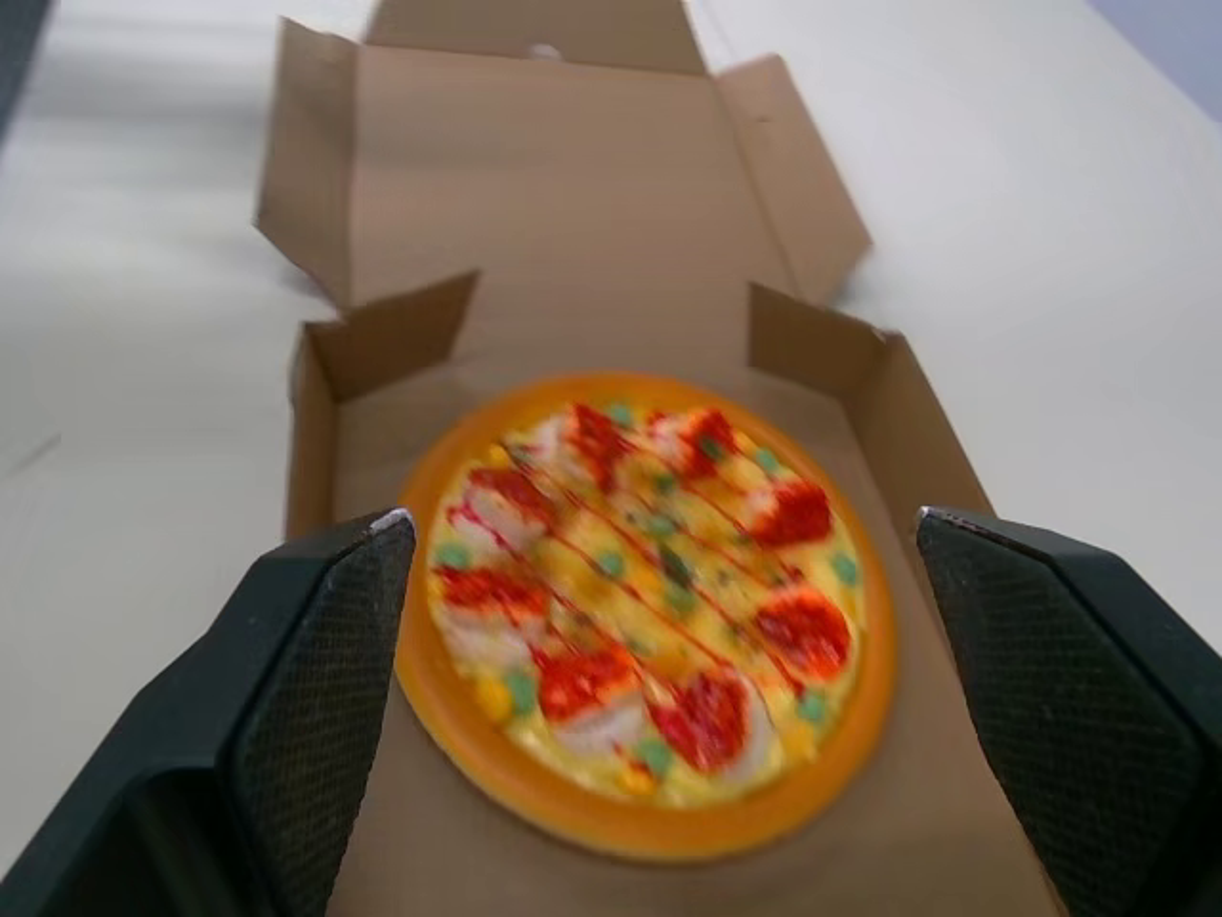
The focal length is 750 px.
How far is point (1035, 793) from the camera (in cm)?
7.6
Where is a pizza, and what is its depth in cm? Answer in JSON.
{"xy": [646, 591], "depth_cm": 23.6}
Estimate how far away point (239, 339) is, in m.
0.281
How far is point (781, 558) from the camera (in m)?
0.249
